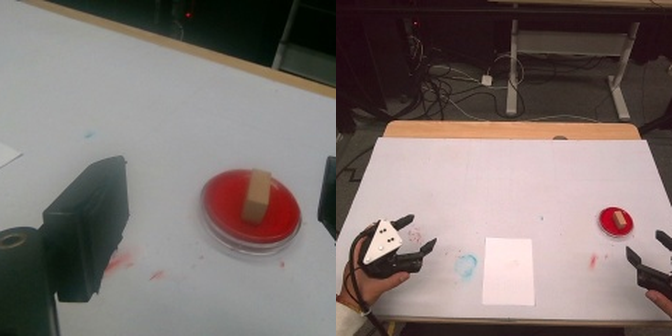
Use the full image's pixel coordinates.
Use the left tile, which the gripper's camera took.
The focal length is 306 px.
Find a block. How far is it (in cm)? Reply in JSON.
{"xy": [256, 195], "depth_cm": 21.2}
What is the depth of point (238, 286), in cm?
20.0
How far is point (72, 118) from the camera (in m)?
0.32
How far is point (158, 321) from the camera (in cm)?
17.6
